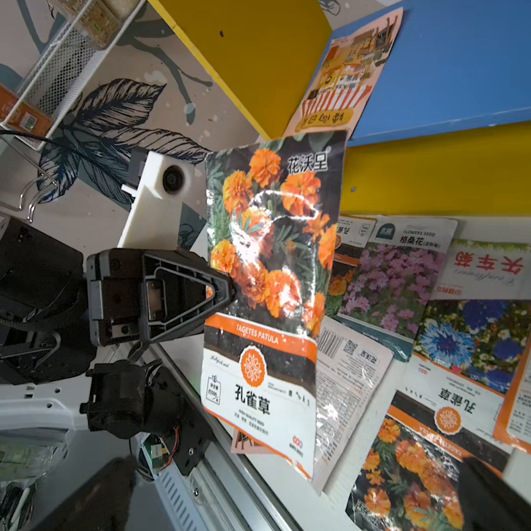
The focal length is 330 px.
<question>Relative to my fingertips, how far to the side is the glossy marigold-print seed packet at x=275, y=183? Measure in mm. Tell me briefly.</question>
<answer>About 11 millimeters left, I think.</answer>
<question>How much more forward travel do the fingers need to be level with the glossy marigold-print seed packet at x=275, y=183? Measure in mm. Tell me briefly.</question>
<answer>134 millimeters along the approach axis.</answer>
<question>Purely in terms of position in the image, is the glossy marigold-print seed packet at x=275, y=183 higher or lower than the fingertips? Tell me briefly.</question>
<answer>In the image, the glossy marigold-print seed packet at x=275, y=183 appears higher than the fingertips.</answer>
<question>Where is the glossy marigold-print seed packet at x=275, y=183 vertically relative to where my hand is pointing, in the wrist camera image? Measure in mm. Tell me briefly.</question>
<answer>Approximately 51 millimeters up.</answer>
